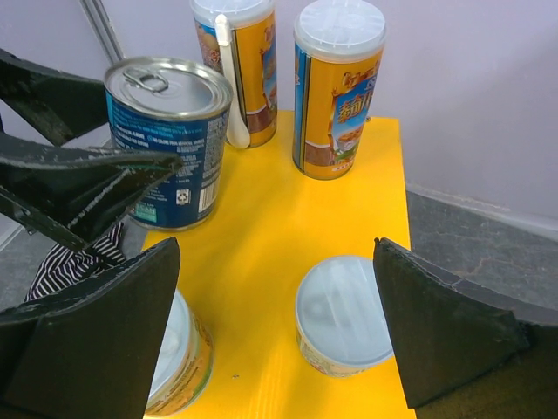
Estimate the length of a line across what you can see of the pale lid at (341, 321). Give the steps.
Physical size: about 6.4 cm
Edge pixels: (327, 259), (352, 366)
Apparent size = sqrt((352 - 327)^2 + (366 - 259)^2) = 110 px
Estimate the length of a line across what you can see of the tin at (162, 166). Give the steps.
Physical size: about 13.1 cm
Edge pixels: (158, 229), (170, 58)
Apparent size = sqrt((170 - 158)^2 + (229 - 58)^2) = 171 px
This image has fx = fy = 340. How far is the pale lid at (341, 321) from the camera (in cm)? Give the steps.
Depth = focal length * physical size / apparent size = 340 * 6.4 / 110 = 19.8 cm
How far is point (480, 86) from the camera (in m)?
0.526
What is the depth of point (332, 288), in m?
0.212
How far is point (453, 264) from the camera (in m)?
0.659
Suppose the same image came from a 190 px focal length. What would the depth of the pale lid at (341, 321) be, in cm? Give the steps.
Depth = focal length * physical size / apparent size = 190 * 6.4 / 110 = 11.1 cm
